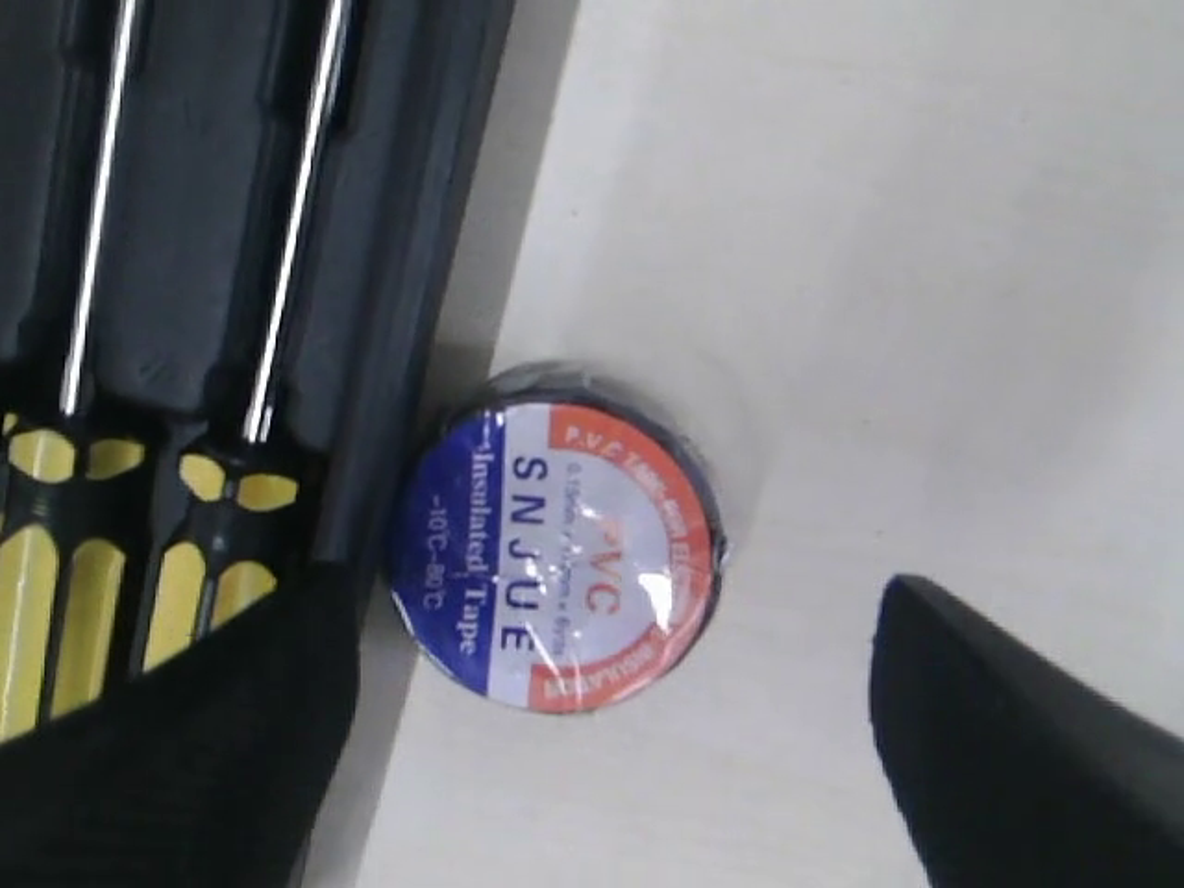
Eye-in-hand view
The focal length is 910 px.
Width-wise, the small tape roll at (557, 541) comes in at 5 centimetres.
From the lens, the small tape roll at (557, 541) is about 14 centimetres away.
